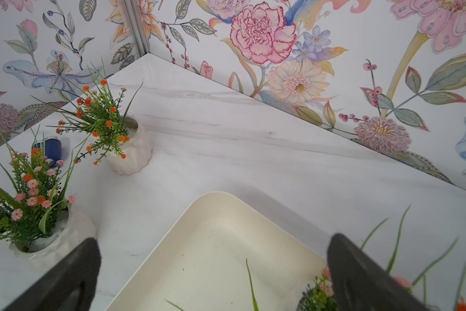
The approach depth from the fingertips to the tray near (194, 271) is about 15.3 cm.
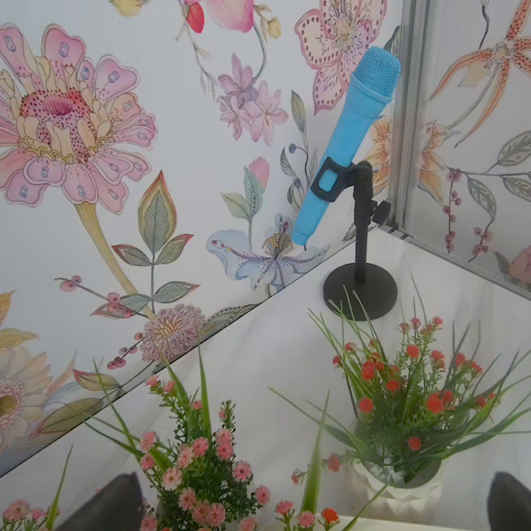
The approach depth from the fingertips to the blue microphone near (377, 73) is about 33.9 cm.
